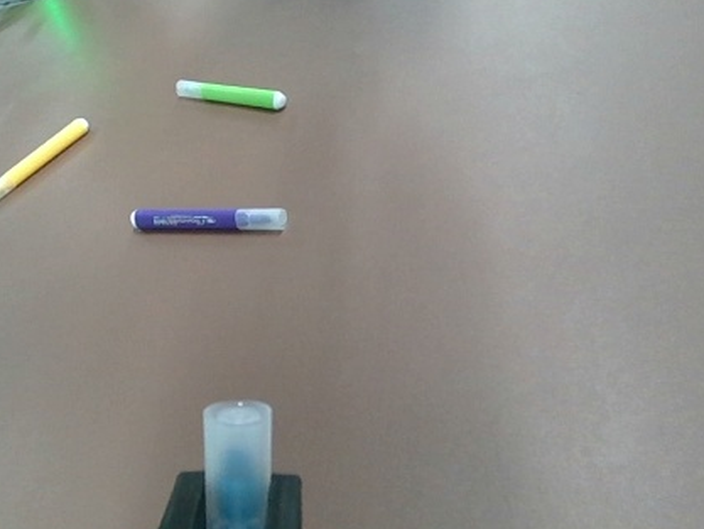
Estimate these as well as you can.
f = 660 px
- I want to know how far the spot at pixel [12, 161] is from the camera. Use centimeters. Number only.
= 63.8
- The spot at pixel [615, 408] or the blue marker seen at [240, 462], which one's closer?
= blue marker seen at [240, 462]
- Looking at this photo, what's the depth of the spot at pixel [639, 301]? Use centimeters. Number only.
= 36.3
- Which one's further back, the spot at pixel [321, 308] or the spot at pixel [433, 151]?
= spot at pixel [433, 151]
